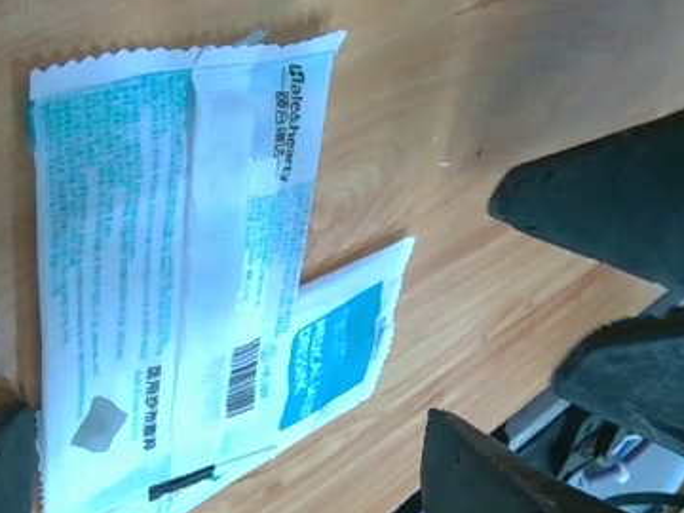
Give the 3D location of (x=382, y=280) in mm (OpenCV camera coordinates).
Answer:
(10, 6, 212)

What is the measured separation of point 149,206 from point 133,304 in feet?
0.07

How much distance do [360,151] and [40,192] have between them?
0.249ft

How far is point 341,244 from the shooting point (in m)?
0.19

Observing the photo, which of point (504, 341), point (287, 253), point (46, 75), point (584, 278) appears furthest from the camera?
point (584, 278)

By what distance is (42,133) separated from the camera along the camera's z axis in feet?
0.38

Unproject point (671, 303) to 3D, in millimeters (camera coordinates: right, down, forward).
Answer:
(155, 23, 415)

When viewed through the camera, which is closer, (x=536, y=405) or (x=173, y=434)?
(x=173, y=434)

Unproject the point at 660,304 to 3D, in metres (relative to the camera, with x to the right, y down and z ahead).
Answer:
(0.149, 0.024, 0.412)

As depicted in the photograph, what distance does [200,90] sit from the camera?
133mm

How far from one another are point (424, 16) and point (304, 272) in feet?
0.19

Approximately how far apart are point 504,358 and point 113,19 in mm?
226

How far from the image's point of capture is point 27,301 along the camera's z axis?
0.13 meters

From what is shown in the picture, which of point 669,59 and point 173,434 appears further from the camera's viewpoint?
point 669,59

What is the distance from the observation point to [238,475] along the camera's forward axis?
0.697 ft

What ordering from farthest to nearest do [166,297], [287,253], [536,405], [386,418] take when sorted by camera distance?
[536,405]
[386,418]
[287,253]
[166,297]

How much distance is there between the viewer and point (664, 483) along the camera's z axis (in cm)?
58.0

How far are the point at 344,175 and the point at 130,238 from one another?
5.5cm

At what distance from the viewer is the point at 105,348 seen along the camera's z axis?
14.7 cm

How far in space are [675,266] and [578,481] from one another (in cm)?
31.0

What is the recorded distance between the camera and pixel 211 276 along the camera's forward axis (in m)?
0.16

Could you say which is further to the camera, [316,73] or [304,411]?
[304,411]

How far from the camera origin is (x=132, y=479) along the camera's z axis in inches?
6.81
